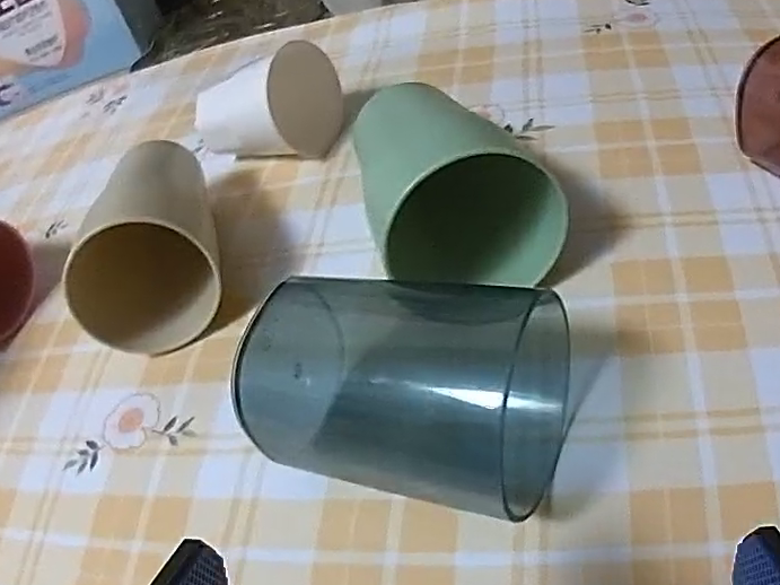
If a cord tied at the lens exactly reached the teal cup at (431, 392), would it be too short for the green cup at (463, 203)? Yes.
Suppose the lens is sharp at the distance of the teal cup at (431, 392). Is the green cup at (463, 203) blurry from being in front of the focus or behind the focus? Behind the focus.
